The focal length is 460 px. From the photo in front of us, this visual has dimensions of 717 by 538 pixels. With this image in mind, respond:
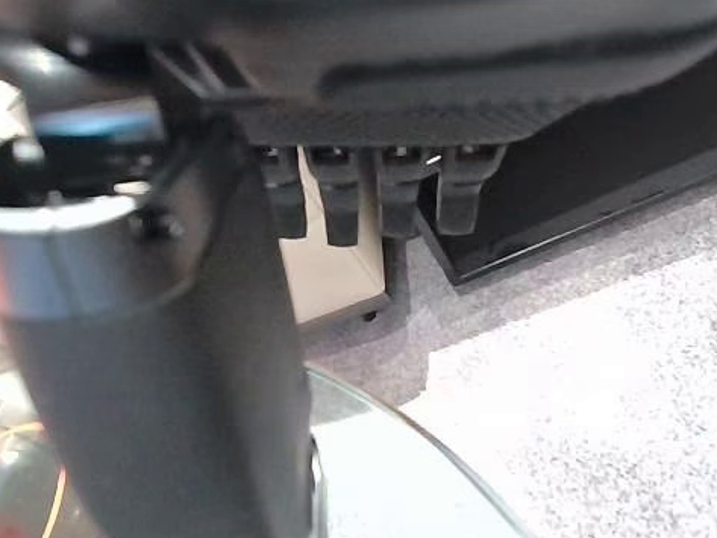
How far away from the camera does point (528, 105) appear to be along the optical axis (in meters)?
0.060

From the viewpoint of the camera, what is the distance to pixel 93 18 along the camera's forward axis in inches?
1.89

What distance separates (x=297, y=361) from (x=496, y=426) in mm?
439

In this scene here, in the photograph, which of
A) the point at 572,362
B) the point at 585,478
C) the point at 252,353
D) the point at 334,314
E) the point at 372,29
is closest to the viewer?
the point at 372,29

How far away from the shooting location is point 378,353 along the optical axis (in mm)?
618

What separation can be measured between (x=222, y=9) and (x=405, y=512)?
0.122 metres

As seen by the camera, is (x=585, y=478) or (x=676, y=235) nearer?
(x=585, y=478)

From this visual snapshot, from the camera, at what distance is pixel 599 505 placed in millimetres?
382

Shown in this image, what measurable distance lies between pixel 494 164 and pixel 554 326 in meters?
0.452

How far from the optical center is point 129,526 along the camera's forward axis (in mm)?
72

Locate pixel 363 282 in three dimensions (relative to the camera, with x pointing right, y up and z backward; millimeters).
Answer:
(4, -15, -528)

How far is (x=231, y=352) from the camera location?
0.218ft

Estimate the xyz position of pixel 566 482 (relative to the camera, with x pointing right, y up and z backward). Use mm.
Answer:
(181, -187, -405)

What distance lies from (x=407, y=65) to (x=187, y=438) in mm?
58

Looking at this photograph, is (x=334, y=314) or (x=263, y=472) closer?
(x=263, y=472)

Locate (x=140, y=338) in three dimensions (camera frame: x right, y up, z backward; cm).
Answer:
(-2.7, -0.9, -5.8)

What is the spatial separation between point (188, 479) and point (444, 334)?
53.1cm

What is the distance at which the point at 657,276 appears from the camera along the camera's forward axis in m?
0.480

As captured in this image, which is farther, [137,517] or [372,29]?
[137,517]

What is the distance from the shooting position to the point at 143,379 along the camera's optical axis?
60mm

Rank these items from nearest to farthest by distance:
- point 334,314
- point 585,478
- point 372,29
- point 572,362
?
point 372,29
point 585,478
point 572,362
point 334,314

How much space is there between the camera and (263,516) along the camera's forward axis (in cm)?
7.8

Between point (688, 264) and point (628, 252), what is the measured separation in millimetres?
59
